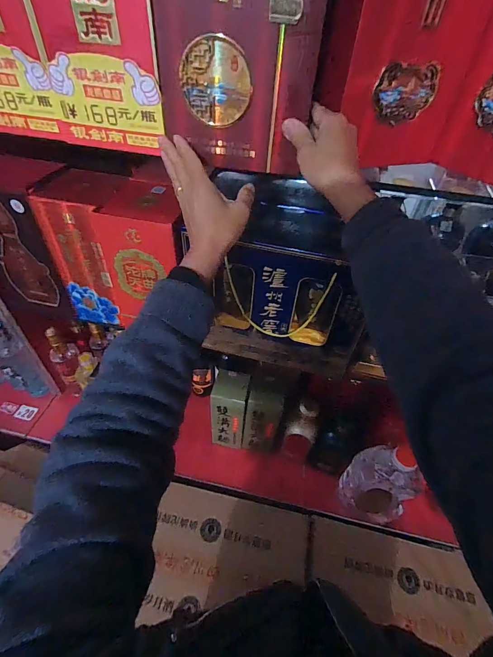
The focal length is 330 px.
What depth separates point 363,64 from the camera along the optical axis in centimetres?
35.0

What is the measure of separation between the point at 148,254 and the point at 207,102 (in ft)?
0.787

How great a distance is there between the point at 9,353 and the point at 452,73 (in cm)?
108.7

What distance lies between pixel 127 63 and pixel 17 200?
0.321 metres

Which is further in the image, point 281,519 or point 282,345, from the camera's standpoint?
point 281,519

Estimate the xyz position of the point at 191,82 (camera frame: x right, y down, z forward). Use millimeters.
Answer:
(-58, -264, 349)

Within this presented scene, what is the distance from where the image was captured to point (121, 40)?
0.347 metres

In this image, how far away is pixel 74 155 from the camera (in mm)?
798

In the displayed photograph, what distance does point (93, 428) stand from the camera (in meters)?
0.261

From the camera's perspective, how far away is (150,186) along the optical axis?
551 millimetres

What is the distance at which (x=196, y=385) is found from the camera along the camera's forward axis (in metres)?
0.974

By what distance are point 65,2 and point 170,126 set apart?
14.3 centimetres

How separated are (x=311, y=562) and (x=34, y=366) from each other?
2.839ft

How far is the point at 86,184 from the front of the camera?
21.79 inches

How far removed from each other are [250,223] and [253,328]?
7.47 inches

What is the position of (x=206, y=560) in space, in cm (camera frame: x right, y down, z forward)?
(-8.9, 51.6, 72.6)

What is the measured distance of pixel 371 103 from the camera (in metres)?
0.377

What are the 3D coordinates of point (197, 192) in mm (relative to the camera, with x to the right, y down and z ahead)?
(-54, -151, 361)

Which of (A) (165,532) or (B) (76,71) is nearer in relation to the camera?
(B) (76,71)

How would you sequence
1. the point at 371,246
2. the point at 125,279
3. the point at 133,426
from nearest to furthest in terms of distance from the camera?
the point at 133,426
the point at 371,246
the point at 125,279

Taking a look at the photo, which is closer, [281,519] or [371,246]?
[371,246]

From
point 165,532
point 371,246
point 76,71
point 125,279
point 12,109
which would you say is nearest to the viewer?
point 371,246

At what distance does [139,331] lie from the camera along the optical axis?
30.5 cm
